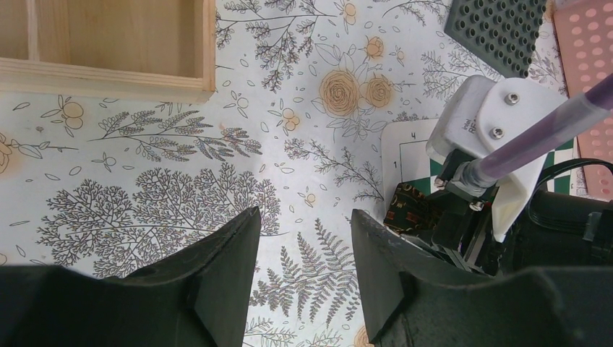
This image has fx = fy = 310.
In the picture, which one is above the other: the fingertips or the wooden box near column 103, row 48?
the wooden box near column 103, row 48

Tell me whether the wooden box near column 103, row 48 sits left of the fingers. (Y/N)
Y

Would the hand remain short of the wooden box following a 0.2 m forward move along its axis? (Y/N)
N

